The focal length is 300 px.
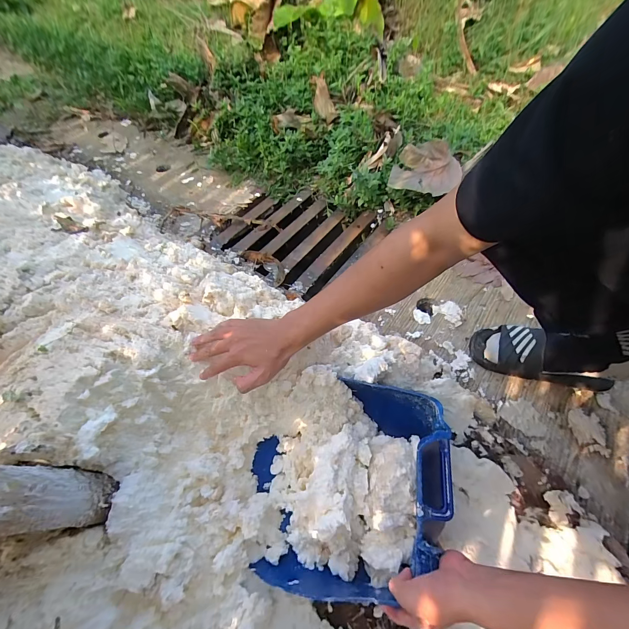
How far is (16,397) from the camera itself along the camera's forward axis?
0.419 metres

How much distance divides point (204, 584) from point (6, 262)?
0.692 metres

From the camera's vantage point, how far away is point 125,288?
57.5 centimetres

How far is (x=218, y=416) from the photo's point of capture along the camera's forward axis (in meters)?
0.530

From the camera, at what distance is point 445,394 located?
1.784 feet

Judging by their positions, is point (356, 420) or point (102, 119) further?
point (102, 119)

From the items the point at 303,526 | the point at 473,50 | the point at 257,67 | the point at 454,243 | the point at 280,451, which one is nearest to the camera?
the point at 454,243

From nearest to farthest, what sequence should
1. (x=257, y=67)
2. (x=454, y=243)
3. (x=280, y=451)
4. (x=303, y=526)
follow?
1. (x=454, y=243)
2. (x=303, y=526)
3. (x=280, y=451)
4. (x=257, y=67)

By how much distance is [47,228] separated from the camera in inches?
26.39

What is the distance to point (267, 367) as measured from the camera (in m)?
0.440

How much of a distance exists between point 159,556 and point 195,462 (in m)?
0.122

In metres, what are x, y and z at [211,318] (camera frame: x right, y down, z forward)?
(-0.187, 0.008, 0.536)

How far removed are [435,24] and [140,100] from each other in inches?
52.26

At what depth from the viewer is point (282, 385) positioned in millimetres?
534

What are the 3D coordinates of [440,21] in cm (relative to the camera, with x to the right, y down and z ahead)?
(57.1, -133.3, 134.2)

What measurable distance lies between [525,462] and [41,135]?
5.897 feet

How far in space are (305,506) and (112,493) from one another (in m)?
0.282

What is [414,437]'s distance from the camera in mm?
505

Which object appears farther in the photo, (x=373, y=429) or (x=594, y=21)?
(x=594, y=21)

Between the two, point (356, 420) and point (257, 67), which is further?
point (257, 67)

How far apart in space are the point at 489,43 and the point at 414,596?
6.446ft

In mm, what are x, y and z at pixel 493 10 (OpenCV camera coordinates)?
(788, -1341, 1302)

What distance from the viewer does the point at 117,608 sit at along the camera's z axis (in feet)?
1.261
